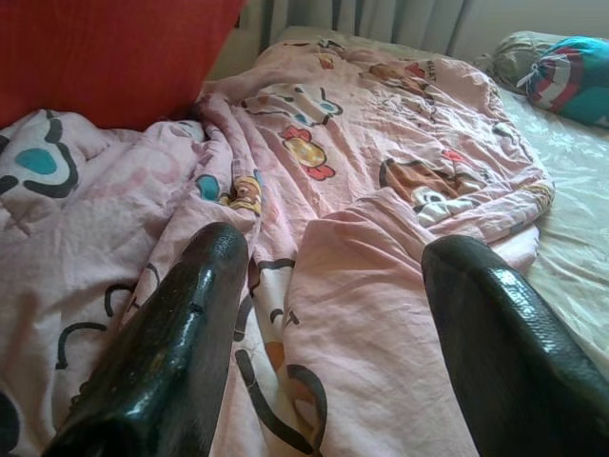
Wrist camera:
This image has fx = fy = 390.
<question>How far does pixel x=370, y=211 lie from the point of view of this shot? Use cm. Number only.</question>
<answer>36.8</answer>
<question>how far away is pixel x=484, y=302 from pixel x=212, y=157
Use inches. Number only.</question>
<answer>15.6</answer>
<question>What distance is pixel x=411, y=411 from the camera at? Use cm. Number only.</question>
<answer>25.3</answer>
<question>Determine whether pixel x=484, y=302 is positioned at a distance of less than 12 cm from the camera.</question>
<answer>yes</answer>
